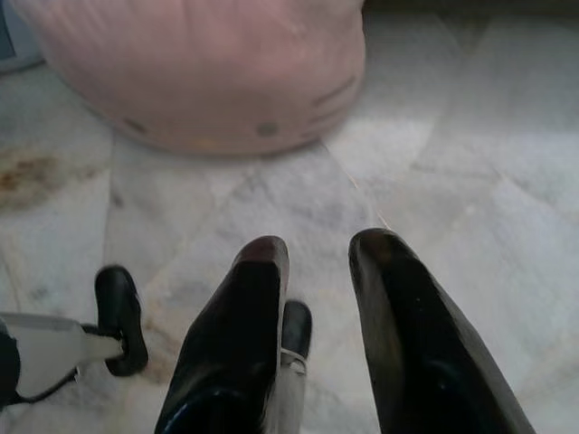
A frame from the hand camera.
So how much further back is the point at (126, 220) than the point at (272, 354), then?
Roughly 58.7 cm farther from the camera.
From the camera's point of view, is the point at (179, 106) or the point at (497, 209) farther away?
That's the point at (497, 209).
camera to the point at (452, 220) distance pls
The depth is 61.8 cm.
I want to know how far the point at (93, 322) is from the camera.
I'd estimate 63.9 cm.
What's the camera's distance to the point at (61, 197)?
Maybe 66.2 cm.
